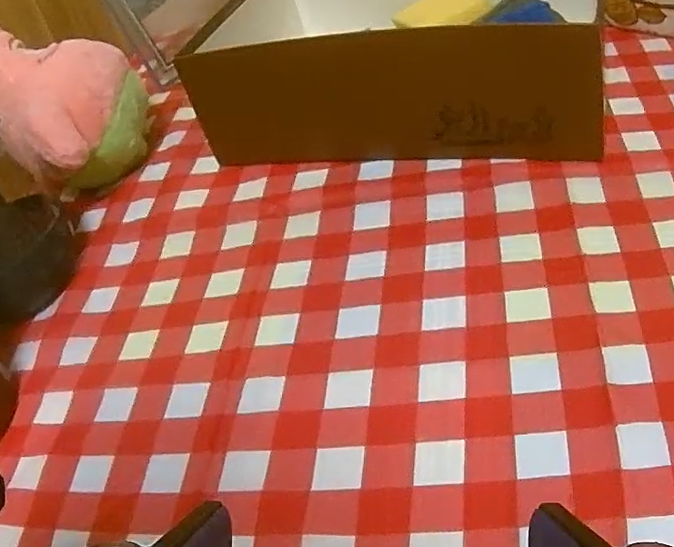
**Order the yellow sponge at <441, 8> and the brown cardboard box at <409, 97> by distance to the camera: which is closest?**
The brown cardboard box.

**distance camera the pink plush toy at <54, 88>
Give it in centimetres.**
58.0 centimetres.

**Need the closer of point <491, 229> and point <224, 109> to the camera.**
Point <491, 229>.

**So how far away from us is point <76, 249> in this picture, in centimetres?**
58.1 centimetres.

